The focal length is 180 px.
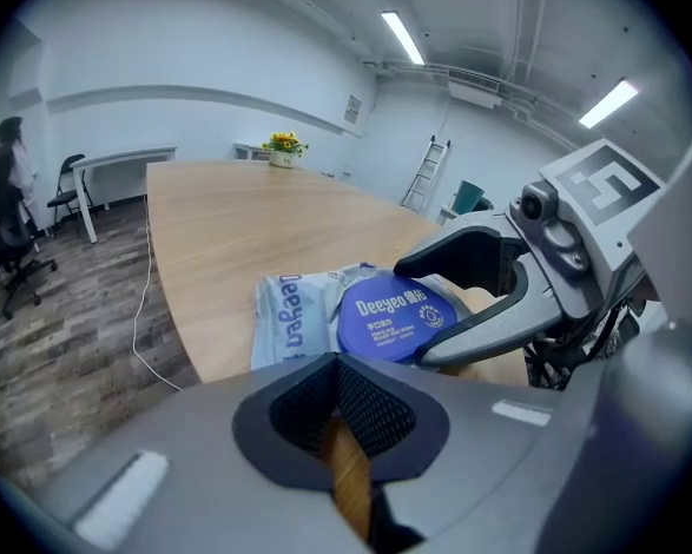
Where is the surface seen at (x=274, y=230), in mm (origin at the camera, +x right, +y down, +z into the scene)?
(-103, -66, 236)

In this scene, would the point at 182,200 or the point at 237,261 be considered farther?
the point at 182,200

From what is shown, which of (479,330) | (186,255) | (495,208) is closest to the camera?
(479,330)

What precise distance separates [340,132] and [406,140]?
1465mm

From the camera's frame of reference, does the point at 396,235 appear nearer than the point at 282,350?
No

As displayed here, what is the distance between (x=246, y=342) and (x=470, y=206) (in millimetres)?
1798

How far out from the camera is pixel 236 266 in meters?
0.159

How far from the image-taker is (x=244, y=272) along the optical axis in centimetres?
15.7

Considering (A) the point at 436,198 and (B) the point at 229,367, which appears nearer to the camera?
(B) the point at 229,367

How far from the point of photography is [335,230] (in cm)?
29.8

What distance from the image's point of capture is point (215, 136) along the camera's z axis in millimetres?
1665

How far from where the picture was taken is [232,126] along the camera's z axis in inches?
69.08

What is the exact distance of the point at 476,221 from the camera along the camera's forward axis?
5.11 inches

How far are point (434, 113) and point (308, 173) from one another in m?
4.045

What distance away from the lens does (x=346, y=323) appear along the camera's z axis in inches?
4.70

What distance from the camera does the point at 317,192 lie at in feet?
1.596

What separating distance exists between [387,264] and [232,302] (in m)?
0.201

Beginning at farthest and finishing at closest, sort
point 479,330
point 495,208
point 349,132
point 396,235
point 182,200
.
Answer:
point 349,132 → point 495,208 → point 396,235 → point 182,200 → point 479,330

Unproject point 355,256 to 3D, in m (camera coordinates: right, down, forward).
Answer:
(0.013, -0.029, 0.246)

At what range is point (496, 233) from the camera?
0.376 feet

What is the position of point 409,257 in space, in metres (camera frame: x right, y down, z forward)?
(0.058, -0.017, 0.158)

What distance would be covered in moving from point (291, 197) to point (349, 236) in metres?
0.200

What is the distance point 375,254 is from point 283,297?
0.593 ft
